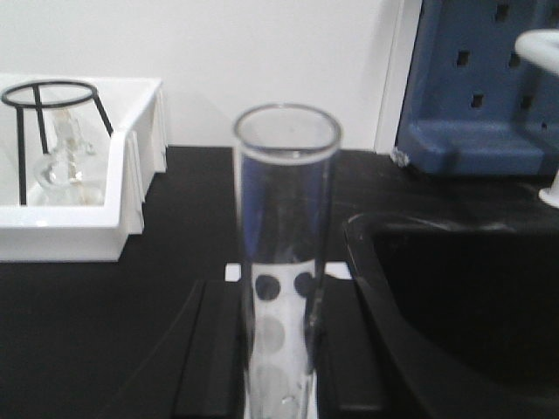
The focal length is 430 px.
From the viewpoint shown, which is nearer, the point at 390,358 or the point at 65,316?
the point at 390,358

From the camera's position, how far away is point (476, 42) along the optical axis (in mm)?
543

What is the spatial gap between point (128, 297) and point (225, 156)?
0.943ft

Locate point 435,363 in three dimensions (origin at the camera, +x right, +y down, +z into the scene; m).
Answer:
(0.027, 0.028, 0.074)

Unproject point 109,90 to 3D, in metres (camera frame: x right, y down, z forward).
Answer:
(-0.200, -0.127, 0.516)

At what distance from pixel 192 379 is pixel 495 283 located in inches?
19.37

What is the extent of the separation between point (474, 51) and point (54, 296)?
0.539m

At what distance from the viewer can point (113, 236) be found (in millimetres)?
378

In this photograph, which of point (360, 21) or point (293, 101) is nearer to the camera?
point (360, 21)

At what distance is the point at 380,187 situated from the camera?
53.4 cm

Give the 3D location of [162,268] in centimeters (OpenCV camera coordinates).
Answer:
(-10.3, 6.3, 38.6)

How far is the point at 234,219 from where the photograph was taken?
1.507 ft

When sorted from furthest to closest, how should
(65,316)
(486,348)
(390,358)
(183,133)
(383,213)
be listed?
(183,133)
(486,348)
(383,213)
(65,316)
(390,358)

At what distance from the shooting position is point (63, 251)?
38.4 centimetres

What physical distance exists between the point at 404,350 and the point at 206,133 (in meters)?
0.570

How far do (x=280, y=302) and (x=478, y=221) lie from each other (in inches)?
17.03

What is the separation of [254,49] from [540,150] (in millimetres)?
379

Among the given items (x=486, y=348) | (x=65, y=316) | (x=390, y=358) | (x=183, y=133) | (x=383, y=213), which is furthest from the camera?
(x=183, y=133)

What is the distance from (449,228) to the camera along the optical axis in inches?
18.07

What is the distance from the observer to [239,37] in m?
0.559

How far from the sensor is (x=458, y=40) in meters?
0.541

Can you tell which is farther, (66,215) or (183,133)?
(183,133)

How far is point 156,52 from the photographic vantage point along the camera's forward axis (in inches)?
22.20
